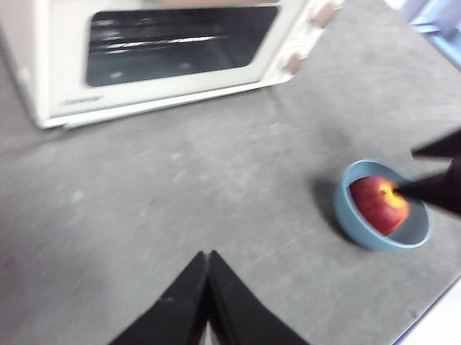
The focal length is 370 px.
**The length of the apple at (382, 206) is what, in inches?**
about 2.7 inches

**Can you estimate how wide the apple at (382, 206) actually is, in inches?**
about 1.9 inches

**How far from the camera would you say the blue bowl at (413, 233) is, in inches?**
about 17.7 inches

**Which is the closer of the two, the apple at (382, 206) or the cream TOSHIBA oven at (102, 48)?**
the cream TOSHIBA oven

